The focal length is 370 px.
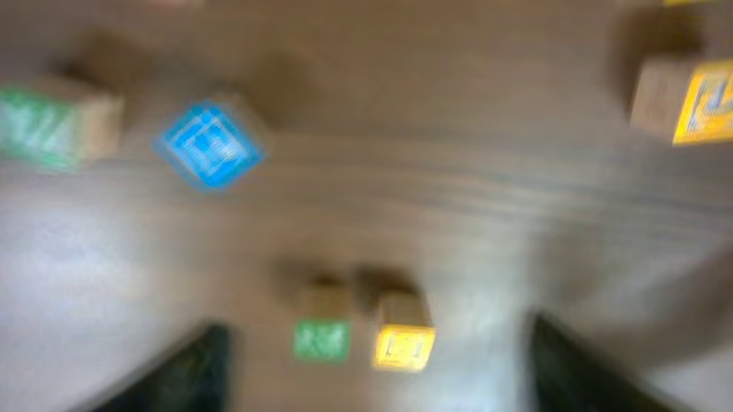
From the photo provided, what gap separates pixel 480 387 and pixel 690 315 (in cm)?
14.9

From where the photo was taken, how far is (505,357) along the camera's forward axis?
26.2 cm

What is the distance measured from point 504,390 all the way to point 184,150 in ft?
0.89

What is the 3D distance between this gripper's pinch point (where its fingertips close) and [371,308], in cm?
14.7

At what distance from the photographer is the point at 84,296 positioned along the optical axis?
0.23 m

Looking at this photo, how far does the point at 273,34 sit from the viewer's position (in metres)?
0.16

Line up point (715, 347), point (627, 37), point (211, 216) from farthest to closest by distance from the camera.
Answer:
point (715, 347), point (211, 216), point (627, 37)

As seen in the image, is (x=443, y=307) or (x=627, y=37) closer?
(x=627, y=37)

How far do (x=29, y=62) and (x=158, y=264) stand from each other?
0.12m

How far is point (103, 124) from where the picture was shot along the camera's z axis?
0.18 meters

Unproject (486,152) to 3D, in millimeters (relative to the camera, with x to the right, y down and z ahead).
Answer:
(61, -28, 191)

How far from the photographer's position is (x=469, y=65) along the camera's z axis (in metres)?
0.17

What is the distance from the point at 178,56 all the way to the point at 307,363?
0.21m

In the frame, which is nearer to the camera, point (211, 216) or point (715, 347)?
point (211, 216)

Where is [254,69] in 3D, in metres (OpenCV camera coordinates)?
(-0.052, -0.063, 0.171)

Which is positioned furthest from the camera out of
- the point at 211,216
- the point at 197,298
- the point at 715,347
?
the point at 715,347

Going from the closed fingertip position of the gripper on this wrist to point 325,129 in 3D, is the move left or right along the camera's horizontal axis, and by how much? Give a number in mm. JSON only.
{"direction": "left", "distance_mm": 20}

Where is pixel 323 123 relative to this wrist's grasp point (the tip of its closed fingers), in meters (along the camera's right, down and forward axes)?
(-0.021, -0.075, 0.088)

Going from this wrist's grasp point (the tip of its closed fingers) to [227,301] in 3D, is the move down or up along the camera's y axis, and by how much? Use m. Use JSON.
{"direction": "down", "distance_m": 0.026}

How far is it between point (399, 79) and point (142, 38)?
0.381 feet

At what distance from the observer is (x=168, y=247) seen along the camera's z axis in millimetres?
215

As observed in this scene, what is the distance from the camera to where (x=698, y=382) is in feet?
0.91

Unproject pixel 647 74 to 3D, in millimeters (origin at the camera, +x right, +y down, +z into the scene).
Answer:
(128, -60, 168)

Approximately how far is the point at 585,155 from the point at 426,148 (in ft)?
0.28

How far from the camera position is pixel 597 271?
0.749ft

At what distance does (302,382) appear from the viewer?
0.892 ft

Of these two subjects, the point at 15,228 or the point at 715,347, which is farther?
the point at 715,347
